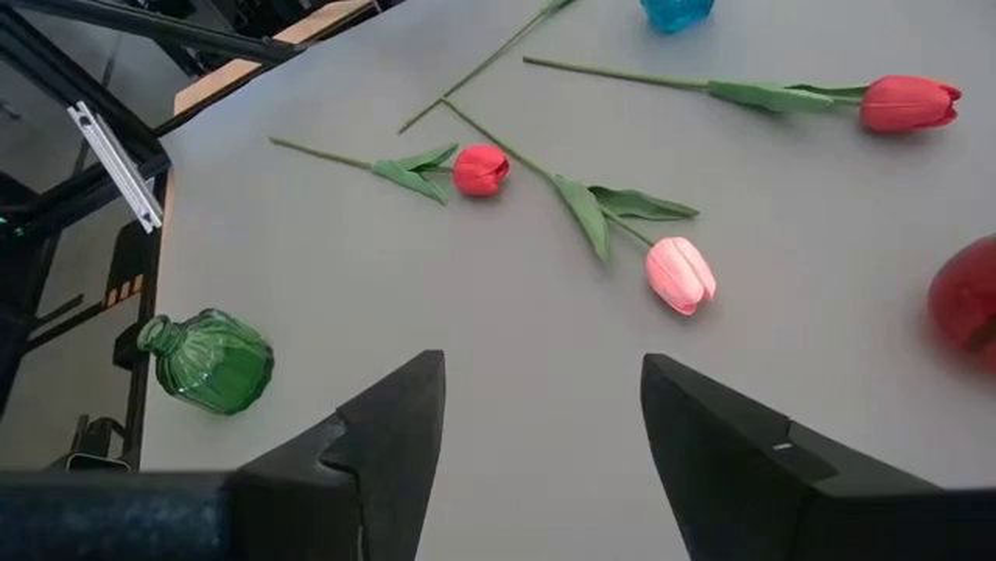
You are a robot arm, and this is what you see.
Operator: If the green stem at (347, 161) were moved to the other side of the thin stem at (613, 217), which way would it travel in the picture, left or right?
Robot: right
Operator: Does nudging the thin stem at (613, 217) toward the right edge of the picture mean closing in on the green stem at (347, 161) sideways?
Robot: no
